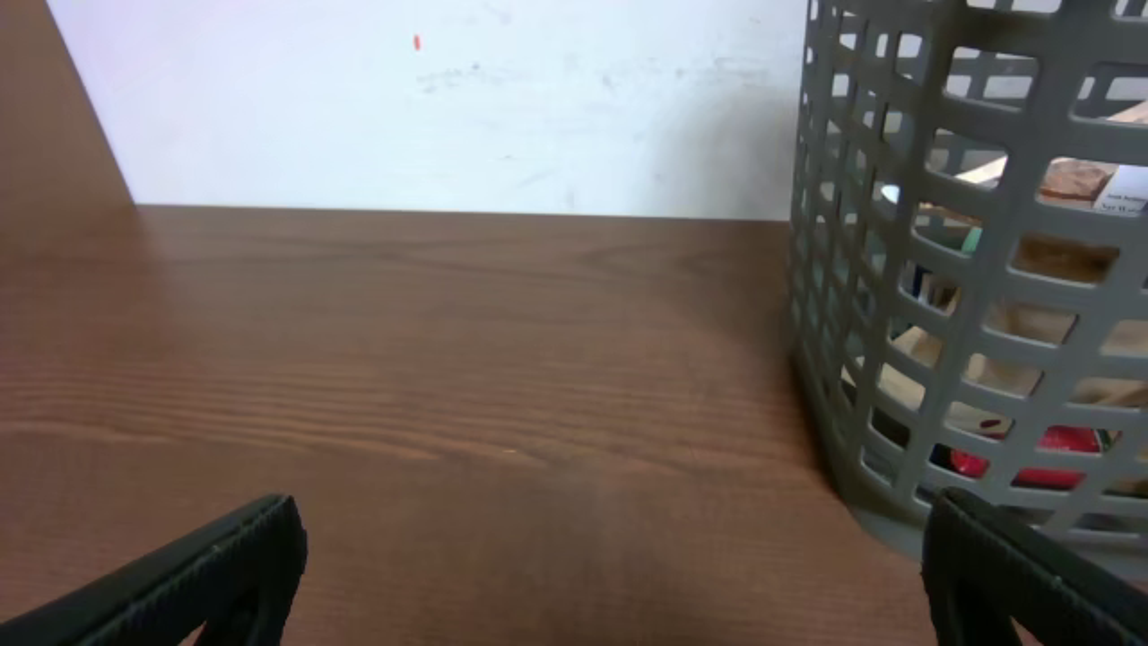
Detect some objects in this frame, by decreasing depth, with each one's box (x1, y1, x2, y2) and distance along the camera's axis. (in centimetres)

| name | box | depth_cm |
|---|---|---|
| red object | [951, 425, 1101, 488] | 20.5 |
| gray plastic basket | [787, 0, 1148, 576] | 19.2 |

